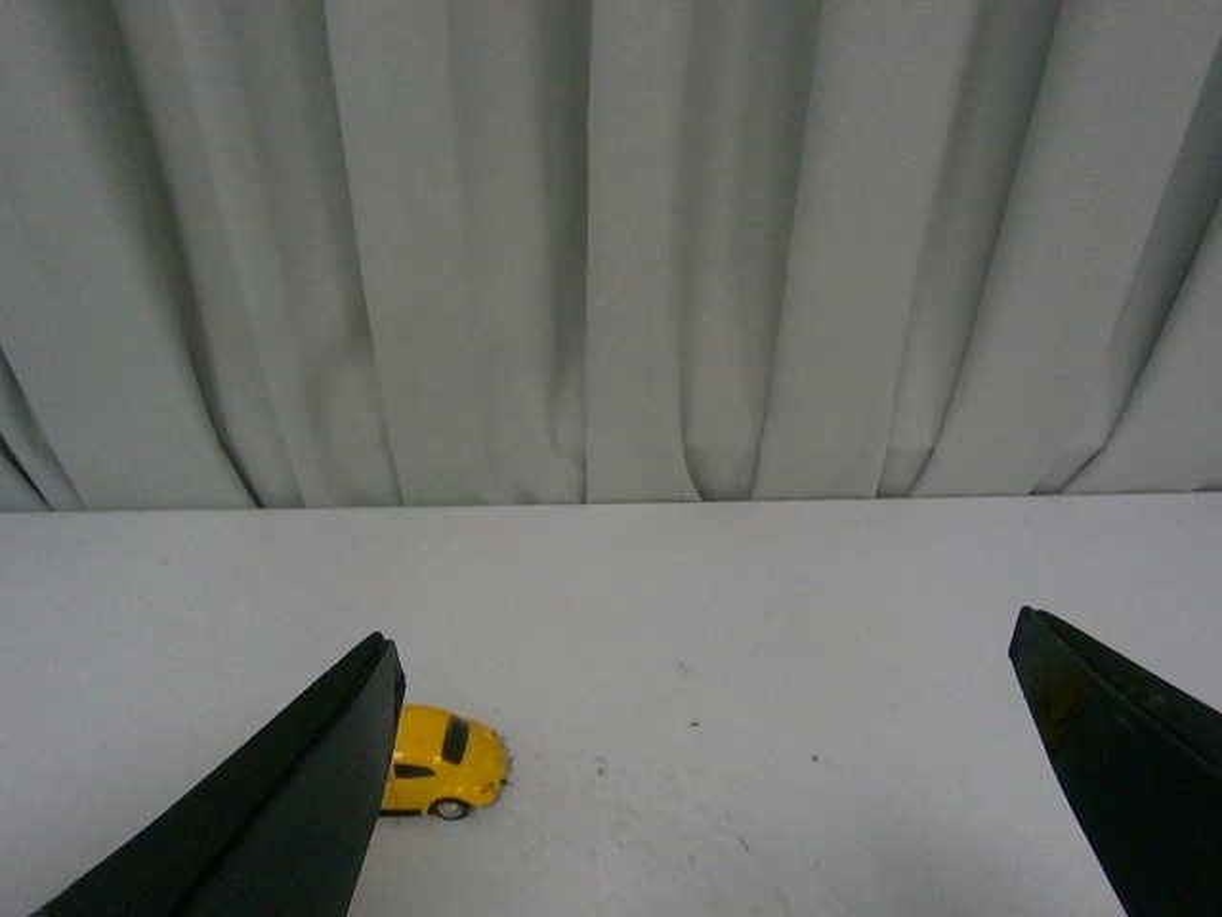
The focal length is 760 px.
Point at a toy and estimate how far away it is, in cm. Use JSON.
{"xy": [443, 763], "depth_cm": 32.6}
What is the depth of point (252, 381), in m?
0.482
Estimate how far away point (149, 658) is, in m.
0.471
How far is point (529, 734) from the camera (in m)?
0.411
